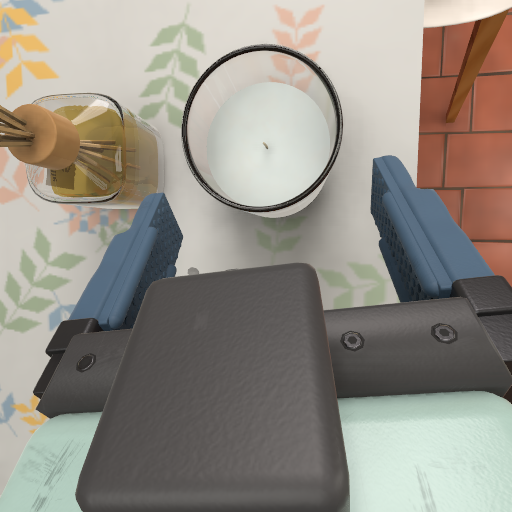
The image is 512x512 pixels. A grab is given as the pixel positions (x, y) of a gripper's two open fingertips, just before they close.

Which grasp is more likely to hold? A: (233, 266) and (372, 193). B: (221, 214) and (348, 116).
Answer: B

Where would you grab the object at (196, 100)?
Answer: [[211, 185], [334, 125]]

